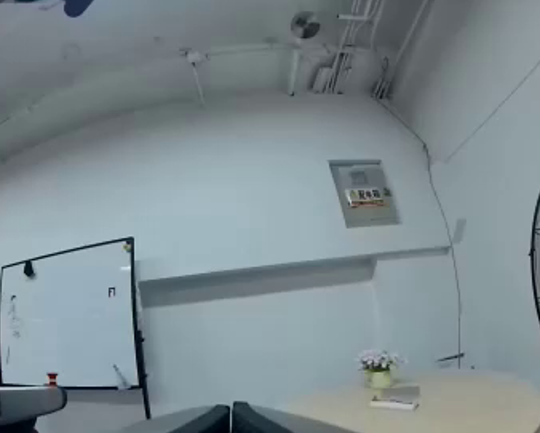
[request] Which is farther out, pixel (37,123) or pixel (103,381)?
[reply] pixel (37,123)
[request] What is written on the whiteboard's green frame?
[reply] The whiteboard's frame is black, not green, and no writing is visible on it.
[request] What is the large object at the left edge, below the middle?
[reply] A whiteboard
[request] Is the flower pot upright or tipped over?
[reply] Upright
